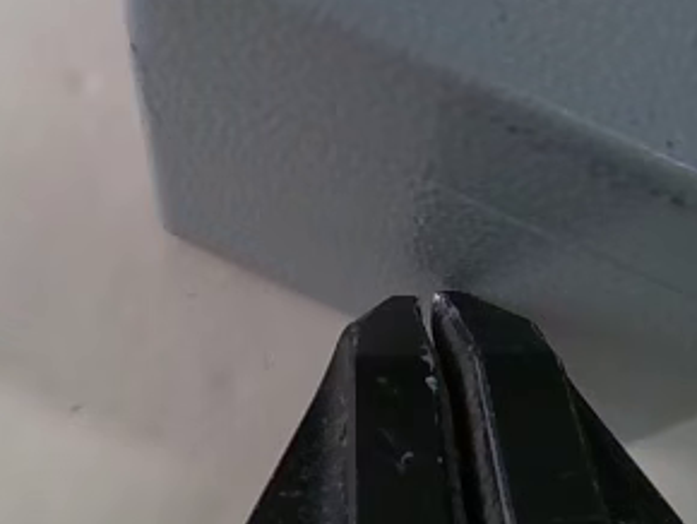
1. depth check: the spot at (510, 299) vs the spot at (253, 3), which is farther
the spot at (510, 299)
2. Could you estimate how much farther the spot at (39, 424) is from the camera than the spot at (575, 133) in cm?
about 4.2 cm
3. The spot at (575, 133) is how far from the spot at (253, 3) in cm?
about 2.6 cm
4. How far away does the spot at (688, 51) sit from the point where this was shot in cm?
about 7.3 cm
